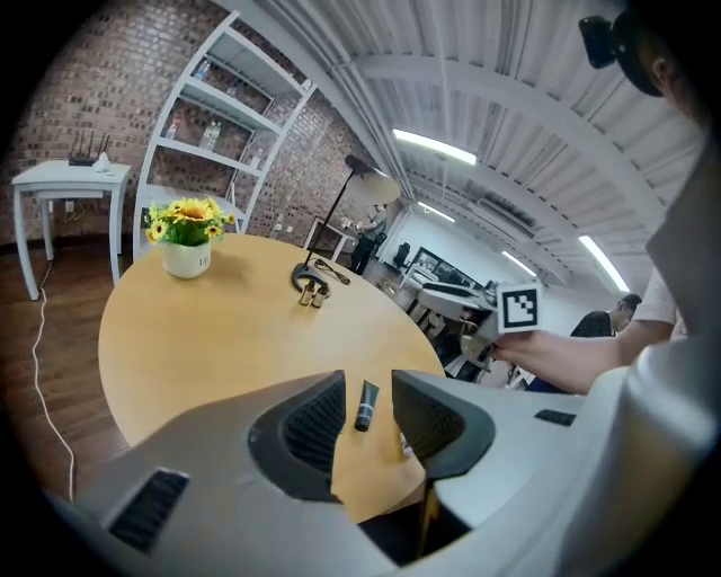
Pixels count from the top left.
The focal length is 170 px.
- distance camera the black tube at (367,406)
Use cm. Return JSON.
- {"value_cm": 26.9}
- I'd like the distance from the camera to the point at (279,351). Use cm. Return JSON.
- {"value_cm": 30.5}
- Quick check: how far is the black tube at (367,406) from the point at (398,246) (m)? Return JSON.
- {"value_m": 5.487}
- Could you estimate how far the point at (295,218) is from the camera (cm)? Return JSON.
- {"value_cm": 266.5}
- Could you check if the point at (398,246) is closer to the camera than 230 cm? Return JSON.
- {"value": false}
